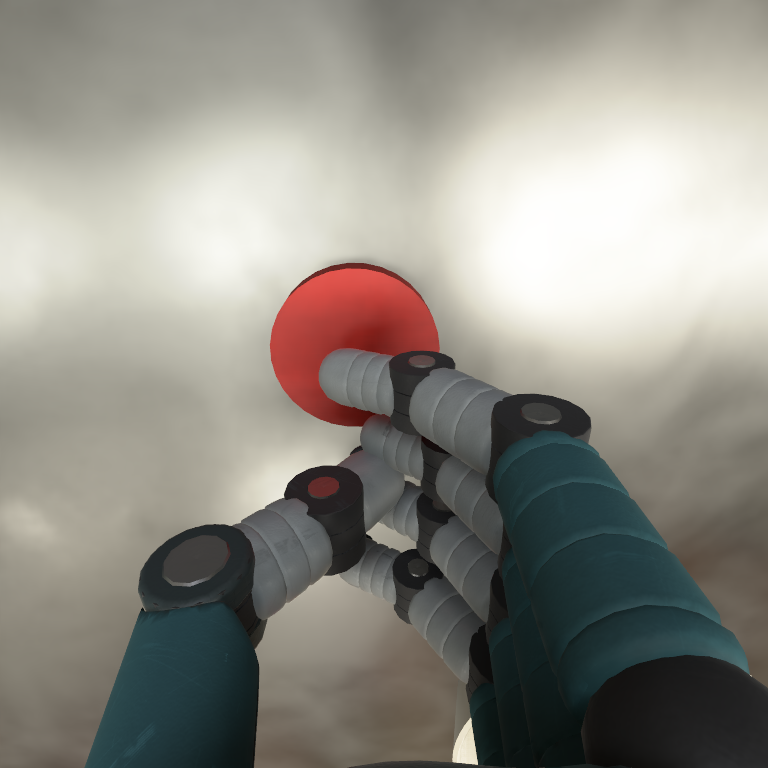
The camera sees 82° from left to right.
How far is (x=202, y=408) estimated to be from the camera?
152 millimetres

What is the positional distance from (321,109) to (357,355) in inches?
2.57

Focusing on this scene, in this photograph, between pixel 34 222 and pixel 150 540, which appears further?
pixel 150 540

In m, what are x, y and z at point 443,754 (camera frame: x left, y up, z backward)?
(-0.034, -0.213, -0.254)

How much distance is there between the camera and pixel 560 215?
0.426 feet

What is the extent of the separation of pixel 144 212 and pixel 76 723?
0.26 m

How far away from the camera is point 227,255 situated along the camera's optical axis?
0.13 m

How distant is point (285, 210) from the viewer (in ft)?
0.41

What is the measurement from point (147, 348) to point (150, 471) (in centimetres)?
4.9

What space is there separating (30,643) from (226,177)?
223 millimetres

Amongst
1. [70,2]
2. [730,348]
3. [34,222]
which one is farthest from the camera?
[730,348]

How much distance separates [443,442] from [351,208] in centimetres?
7.4

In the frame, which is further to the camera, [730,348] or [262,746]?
[262,746]

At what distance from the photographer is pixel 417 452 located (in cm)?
12.0

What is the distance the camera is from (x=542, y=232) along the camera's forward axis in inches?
5.18

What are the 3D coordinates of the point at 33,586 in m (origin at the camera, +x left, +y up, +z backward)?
(0.146, -0.084, -0.184)

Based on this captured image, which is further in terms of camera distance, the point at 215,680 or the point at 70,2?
the point at 70,2

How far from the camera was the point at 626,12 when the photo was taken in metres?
0.11

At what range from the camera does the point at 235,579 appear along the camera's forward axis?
0.09m

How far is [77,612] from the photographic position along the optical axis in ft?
0.63

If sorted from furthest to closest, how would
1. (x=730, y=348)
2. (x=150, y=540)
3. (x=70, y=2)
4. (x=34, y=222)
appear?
(x=150, y=540) > (x=730, y=348) > (x=34, y=222) > (x=70, y=2)

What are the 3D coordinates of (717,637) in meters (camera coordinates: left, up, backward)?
(-0.033, -0.025, -0.043)

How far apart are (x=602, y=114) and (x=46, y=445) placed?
205mm
